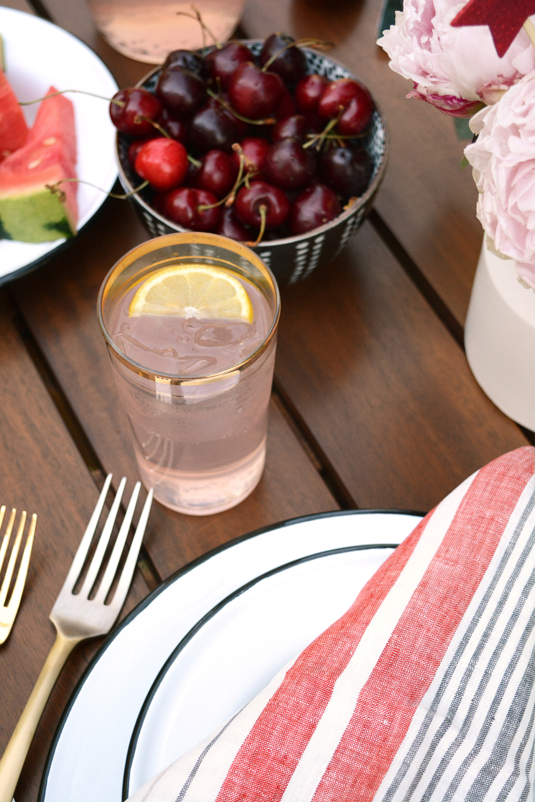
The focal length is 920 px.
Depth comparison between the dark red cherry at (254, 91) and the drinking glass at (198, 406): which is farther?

The dark red cherry, I'd say.

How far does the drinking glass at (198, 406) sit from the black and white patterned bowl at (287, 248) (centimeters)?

Around 10 centimeters.

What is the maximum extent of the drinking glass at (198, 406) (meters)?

Maybe 0.11 meters.

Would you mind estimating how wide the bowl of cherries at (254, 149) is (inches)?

I'd estimate 5 inches.

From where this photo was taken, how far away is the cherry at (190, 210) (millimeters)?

425 millimeters, roughly.

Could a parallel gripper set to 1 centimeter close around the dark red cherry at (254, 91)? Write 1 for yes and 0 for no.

0

